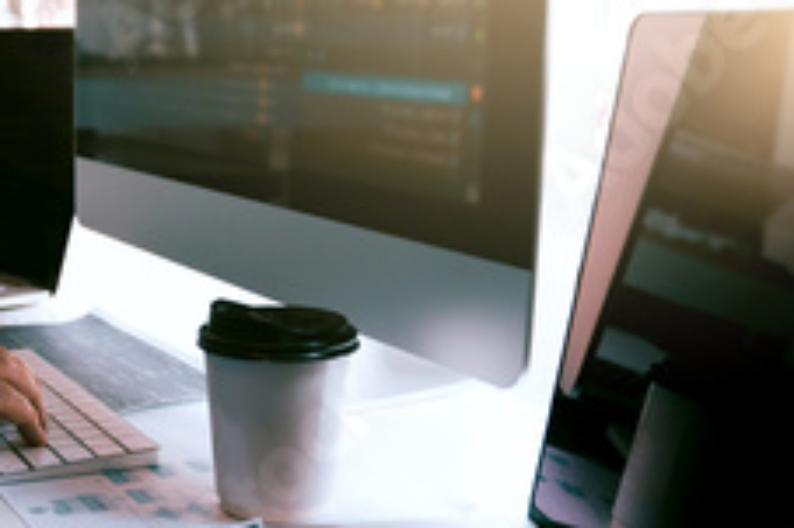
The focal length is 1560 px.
Taking depth into account, what's the distance between the white keyboard at (64, 449) and the surface at (585, 117)?
Answer:
49.0 cm.
What's the distance from my viewpoint to the white keyboard at (64, 449)?
Answer:
95.5 cm.
What is the distance between the camera and the disposable coffee cup at (274, 407)?
Answer:
83.1 cm.
Depth comparison between the surface at (428, 33) and the surface at (778, 239): which is farther?
Answer:
The surface at (428, 33).
Which object lies further away from the lens, the surface at (585, 117) or the surface at (648, 498)?
Answer:
The surface at (585, 117).
Find the distance between the plastic cup lid and the camera.
Answer:
82.7 cm.
